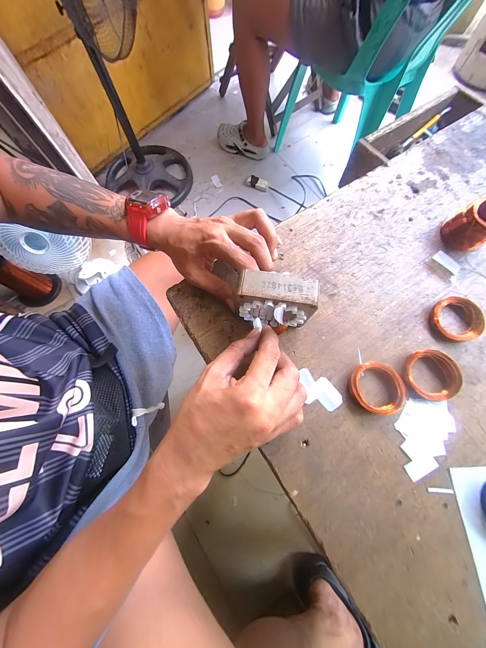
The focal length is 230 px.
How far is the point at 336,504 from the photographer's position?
21.9cm

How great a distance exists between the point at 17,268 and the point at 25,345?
0.578 meters

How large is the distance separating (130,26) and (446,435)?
128.3cm

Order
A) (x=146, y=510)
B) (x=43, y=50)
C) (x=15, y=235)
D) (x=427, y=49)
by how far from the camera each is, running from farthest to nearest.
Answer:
(x=43, y=50), (x=427, y=49), (x=15, y=235), (x=146, y=510)

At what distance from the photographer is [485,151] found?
339mm

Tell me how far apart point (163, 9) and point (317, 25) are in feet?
2.638

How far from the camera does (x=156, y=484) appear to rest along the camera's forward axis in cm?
18.8

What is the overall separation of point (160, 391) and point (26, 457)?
22.2cm

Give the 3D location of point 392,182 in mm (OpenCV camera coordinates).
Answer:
(210, -198, 322)

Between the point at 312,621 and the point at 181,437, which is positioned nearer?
the point at 181,437

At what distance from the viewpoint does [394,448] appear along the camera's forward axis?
0.755ft

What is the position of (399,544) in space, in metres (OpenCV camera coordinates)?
(0.142, 0.200, 0.208)

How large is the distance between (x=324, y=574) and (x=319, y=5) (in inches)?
60.27

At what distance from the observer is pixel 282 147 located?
123.1 cm

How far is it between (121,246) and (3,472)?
33.49 inches

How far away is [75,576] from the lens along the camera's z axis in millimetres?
193

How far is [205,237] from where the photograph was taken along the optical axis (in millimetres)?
238

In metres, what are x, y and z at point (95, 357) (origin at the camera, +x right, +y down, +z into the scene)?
(-0.243, 0.055, 0.377)

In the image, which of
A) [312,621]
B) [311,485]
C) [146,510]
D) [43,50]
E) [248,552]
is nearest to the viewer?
[146,510]

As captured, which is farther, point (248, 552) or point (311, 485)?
point (248, 552)

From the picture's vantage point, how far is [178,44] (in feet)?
3.637

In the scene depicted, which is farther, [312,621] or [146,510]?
[312,621]

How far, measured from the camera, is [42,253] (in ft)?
1.971
